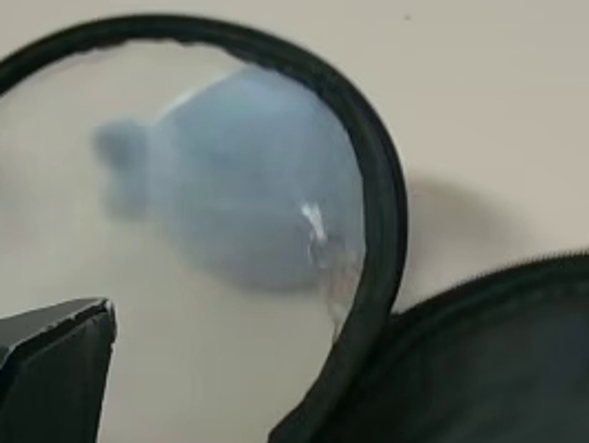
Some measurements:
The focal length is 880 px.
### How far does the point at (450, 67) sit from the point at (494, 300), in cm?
18.8 cm

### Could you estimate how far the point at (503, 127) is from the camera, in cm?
33.4 cm

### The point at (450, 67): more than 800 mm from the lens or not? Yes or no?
no

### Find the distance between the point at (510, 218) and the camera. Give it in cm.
27.8 cm

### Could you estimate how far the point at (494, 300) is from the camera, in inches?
9.0 in

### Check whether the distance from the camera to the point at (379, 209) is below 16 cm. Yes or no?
no

